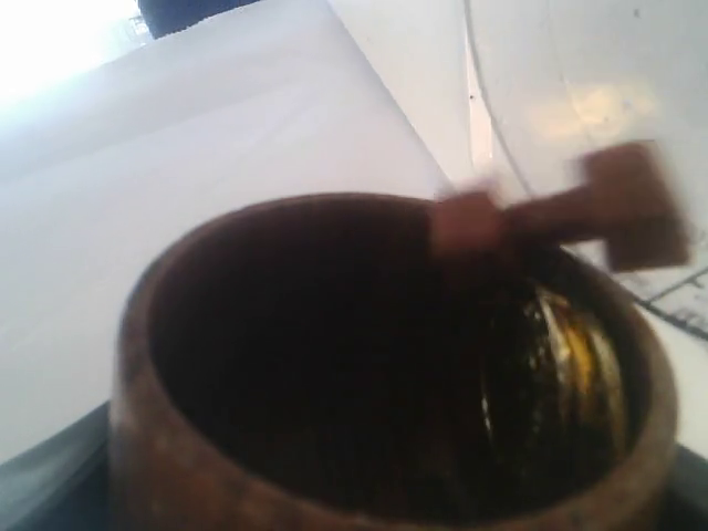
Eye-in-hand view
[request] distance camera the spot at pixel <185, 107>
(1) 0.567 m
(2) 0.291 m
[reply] (1)
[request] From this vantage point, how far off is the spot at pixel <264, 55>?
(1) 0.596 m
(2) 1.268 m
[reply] (1)
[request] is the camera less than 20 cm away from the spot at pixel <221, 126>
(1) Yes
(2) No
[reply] (2)
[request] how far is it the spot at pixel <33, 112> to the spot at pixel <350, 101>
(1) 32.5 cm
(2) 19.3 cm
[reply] (1)
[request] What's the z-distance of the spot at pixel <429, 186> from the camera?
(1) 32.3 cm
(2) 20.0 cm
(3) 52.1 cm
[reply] (3)
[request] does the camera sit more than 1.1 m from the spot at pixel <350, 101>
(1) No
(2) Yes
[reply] (1)
